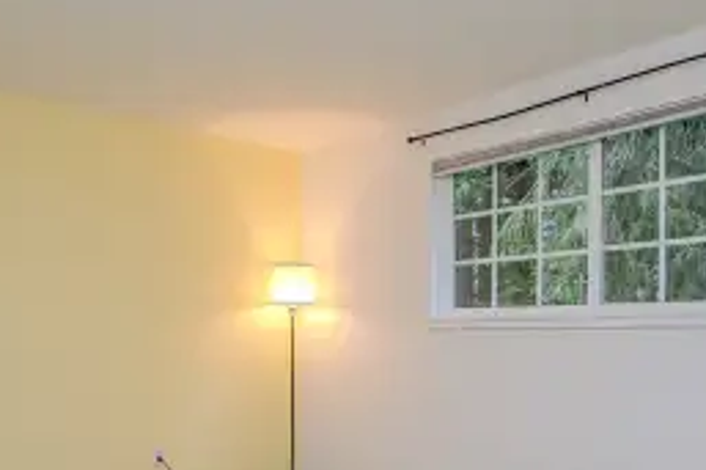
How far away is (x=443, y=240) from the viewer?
4435 mm

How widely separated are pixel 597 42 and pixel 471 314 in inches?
56.9

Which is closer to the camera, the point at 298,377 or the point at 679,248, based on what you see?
the point at 679,248

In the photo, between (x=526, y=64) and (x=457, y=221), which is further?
(x=457, y=221)

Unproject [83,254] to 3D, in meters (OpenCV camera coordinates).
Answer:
(-1.49, 0.12, 4.18)

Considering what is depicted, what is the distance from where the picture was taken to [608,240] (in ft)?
12.4

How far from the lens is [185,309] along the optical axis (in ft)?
15.0

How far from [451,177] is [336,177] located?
33.8 inches

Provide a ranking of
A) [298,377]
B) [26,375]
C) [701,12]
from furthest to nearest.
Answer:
[298,377]
[26,375]
[701,12]

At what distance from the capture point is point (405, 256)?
4504 mm

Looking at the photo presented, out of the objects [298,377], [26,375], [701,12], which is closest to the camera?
[701,12]

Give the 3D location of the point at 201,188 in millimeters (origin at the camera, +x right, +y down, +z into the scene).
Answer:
(-938, -267, 4736)

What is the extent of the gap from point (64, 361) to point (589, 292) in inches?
107

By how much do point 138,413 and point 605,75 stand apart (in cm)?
298

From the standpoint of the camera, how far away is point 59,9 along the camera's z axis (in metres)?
2.97

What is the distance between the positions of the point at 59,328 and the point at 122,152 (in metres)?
1.06

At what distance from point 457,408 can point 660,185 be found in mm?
1478

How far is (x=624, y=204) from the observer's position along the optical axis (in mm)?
3738

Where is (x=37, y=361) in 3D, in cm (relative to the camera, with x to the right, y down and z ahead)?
(-168, 68, 393)

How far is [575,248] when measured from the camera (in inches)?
153

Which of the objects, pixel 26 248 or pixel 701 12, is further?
pixel 26 248

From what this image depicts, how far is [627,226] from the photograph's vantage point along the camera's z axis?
146 inches

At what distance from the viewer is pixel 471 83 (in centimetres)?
399
